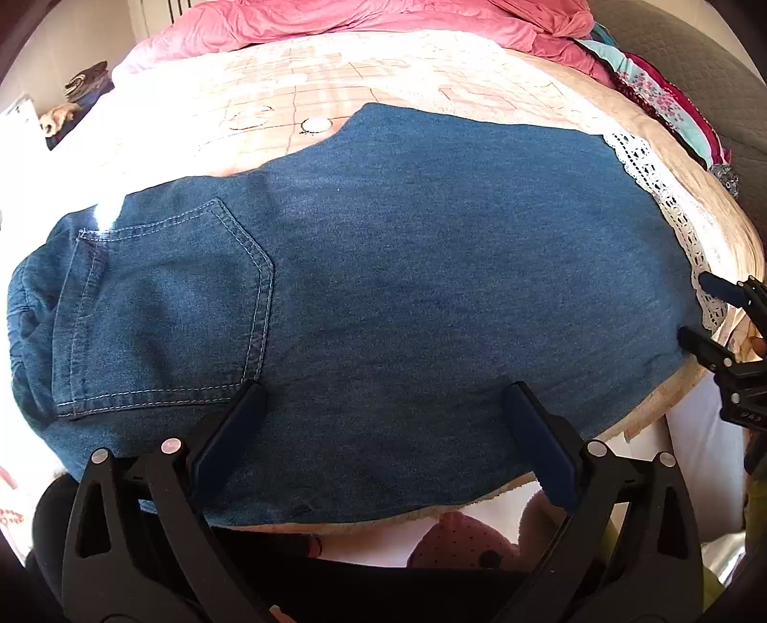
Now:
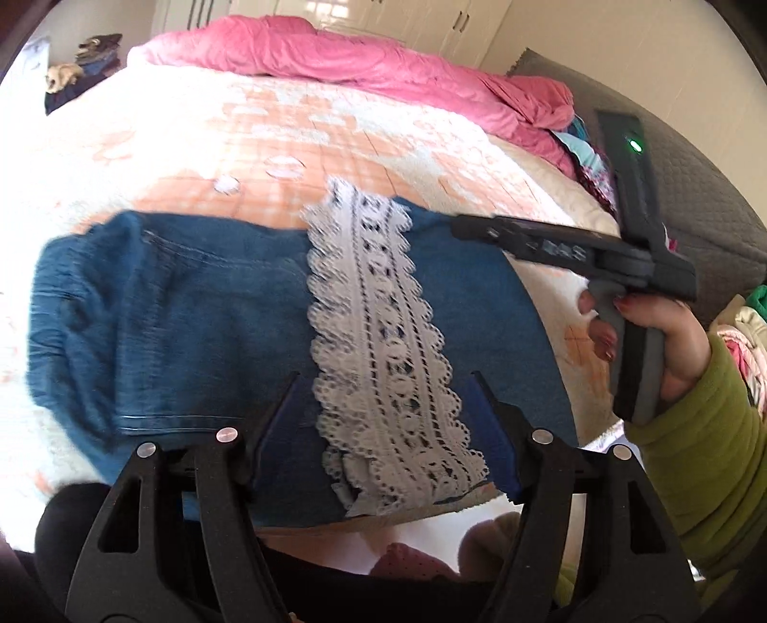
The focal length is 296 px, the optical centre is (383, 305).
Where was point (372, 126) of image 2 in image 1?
[360, 56]
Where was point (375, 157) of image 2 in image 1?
[359, 81]
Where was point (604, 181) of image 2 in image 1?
[643, 86]
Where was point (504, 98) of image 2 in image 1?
[514, 12]
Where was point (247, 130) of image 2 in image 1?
[218, 96]
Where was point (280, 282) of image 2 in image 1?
[204, 232]
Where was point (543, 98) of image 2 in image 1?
[557, 7]
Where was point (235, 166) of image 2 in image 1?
[198, 133]
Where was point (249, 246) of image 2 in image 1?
[182, 204]
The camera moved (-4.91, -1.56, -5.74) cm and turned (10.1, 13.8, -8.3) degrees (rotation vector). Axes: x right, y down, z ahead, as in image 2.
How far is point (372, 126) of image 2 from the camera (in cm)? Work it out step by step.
Same point in image 1: (360, 56)
Lens distortion: too large to triangulate
Depth ≈ 41.7 cm
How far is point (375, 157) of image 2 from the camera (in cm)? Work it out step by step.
Same point in image 1: (359, 81)
Lens distortion: too large to triangulate
Depth ≈ 34.2 cm
